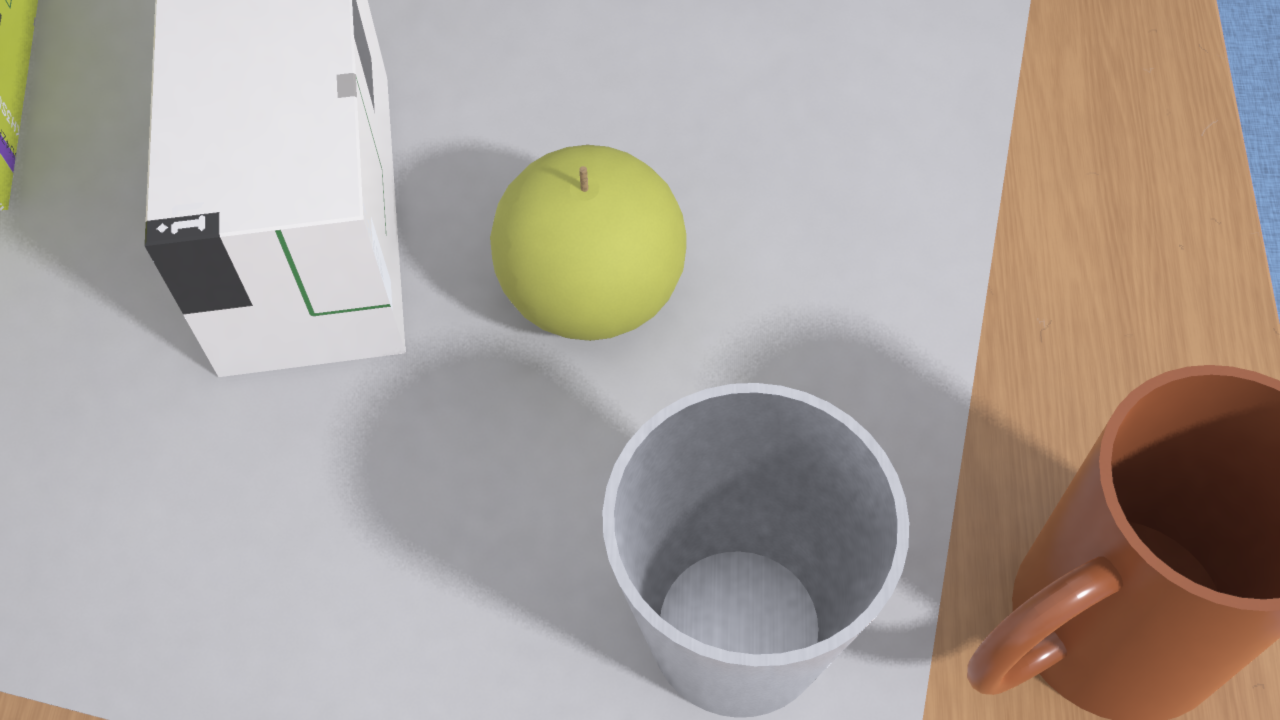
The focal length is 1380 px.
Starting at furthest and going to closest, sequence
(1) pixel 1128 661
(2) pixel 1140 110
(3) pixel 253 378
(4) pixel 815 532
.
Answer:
(2) pixel 1140 110
(3) pixel 253 378
(4) pixel 815 532
(1) pixel 1128 661

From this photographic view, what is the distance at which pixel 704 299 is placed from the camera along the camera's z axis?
0.50 m

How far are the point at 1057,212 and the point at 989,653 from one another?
213 mm

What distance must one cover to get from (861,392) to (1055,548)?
105mm

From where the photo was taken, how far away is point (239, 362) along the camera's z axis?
478 mm

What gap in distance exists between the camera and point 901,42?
22.03 inches

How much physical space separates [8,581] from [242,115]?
16.9 cm

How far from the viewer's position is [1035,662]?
1.322 feet

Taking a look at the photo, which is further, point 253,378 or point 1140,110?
point 1140,110

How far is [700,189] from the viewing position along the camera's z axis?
1.719ft

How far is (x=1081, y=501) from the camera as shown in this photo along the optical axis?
36.9 centimetres

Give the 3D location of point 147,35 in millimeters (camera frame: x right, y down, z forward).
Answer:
(-202, -133, 566)

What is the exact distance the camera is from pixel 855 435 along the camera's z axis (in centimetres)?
37.2

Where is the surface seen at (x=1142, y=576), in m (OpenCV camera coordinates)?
(0.126, 0.054, 0.346)

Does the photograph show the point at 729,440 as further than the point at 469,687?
No

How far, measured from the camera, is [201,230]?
41.6 cm

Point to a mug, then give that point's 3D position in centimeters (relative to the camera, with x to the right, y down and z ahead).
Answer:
[1190, 518], at (17.2, 5.0, 43.2)

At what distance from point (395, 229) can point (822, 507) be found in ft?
0.65
